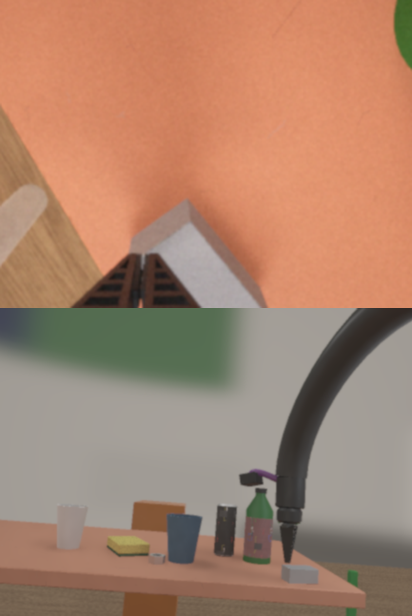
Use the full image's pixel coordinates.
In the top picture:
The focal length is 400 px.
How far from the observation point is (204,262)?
173 mm

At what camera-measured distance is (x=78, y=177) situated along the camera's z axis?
18.7 centimetres

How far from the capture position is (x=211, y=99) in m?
0.184

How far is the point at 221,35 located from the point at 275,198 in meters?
0.082

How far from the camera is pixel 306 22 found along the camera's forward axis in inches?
7.05

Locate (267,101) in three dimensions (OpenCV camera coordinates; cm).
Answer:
(2.8, -2.5, 18.6)

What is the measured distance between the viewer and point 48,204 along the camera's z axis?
3.471 feet

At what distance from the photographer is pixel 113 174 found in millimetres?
188

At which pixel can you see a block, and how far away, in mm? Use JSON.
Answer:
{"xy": [207, 272], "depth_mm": 175}

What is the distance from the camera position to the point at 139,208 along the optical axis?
19.4cm

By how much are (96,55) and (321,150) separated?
0.374 ft

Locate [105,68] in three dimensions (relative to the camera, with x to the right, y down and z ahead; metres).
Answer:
(-0.046, -0.039, 0.175)

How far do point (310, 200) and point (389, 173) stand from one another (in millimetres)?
39

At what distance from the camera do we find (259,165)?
19.4 cm
